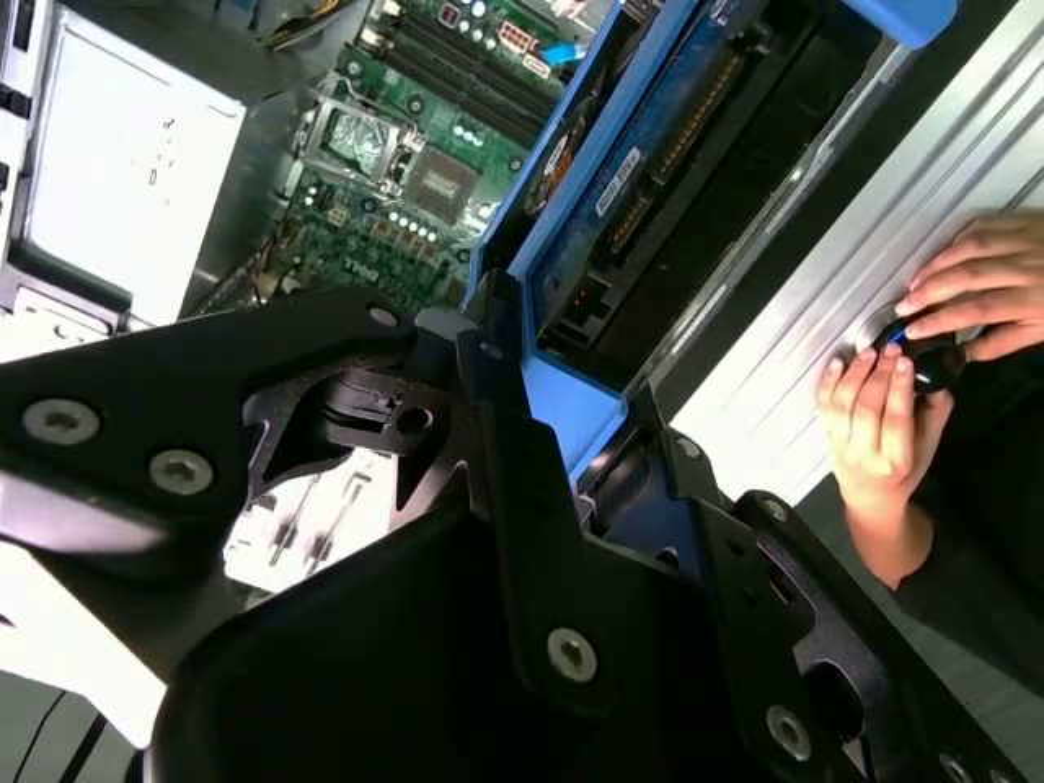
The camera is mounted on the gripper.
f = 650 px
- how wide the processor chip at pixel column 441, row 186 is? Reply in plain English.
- A gripper closing on the processor chip at pixel column 441, row 186 needs an opening of about 4.1 cm.
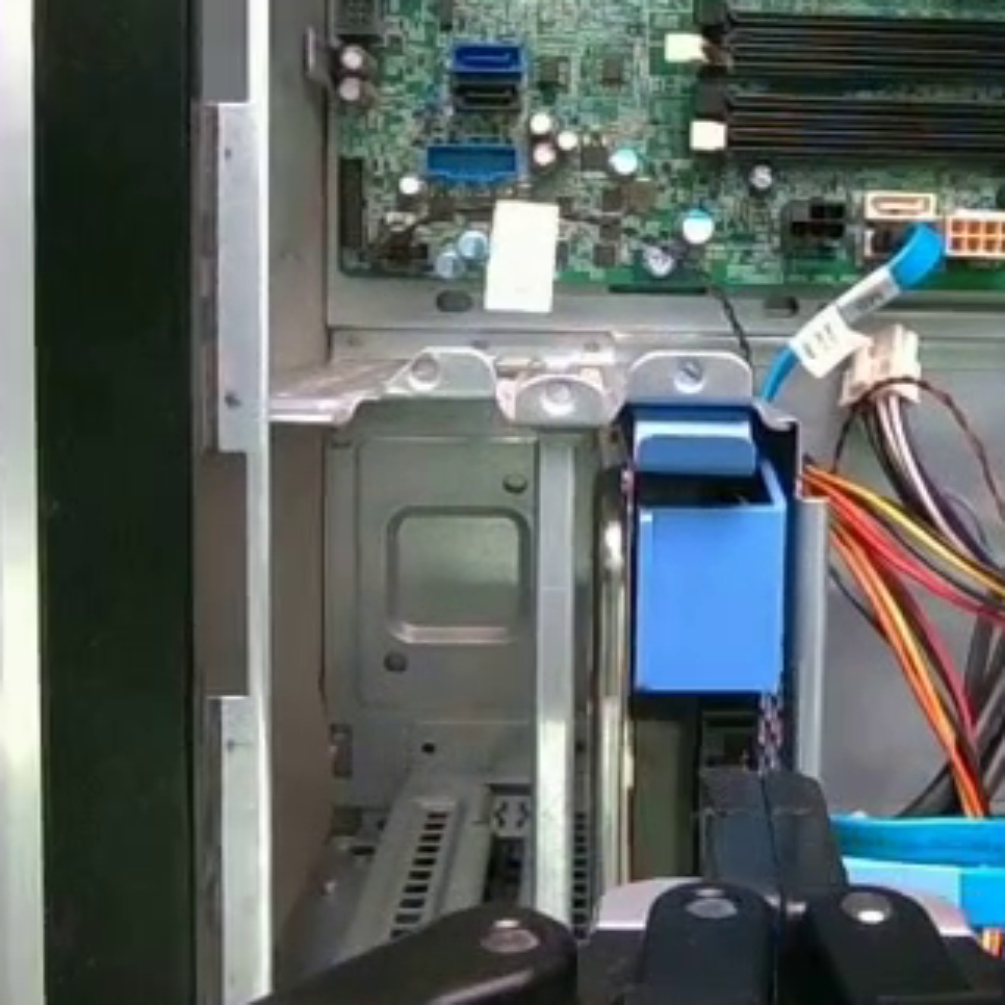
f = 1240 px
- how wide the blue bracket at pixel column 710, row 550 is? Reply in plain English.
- A gripper closing on the blue bracket at pixel column 710, row 550 needs an opening of about 2.2 cm.
